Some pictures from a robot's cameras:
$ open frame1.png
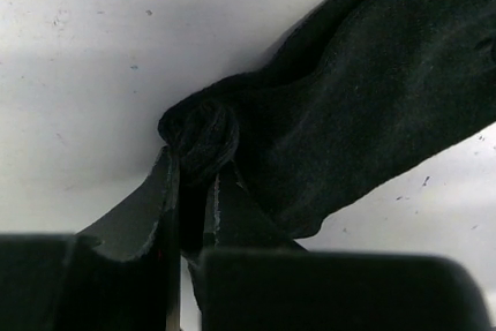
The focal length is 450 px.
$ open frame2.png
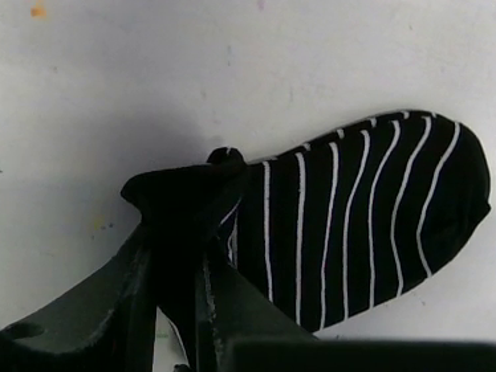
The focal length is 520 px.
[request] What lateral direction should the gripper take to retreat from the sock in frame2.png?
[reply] left
